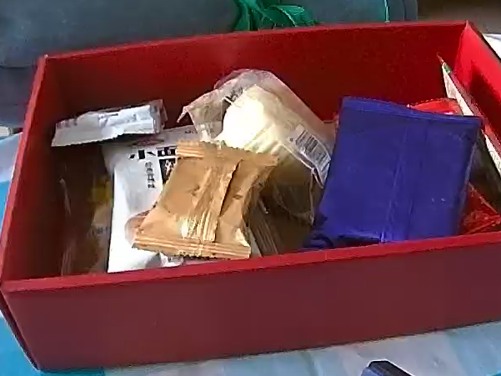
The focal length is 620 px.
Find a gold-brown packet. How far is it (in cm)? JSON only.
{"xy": [204, 203], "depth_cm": 27.9}
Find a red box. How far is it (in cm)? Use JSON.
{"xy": [298, 303], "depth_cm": 26.5}
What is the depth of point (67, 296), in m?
0.256
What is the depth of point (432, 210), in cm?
27.8
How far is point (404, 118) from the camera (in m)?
0.314
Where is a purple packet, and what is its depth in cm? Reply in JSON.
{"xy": [403, 174], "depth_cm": 29.5}
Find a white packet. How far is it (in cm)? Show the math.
Location: (111, 124)
Edge pixels: (53, 135), (165, 116)
Size in pixels = √((165 − 53)² + (135 − 116)²) = 114 px
Physical size ≈ 6.4 cm
Depth = focal length × physical size / size in pixels = 620 × 6.4 / 114 = 34.8 cm
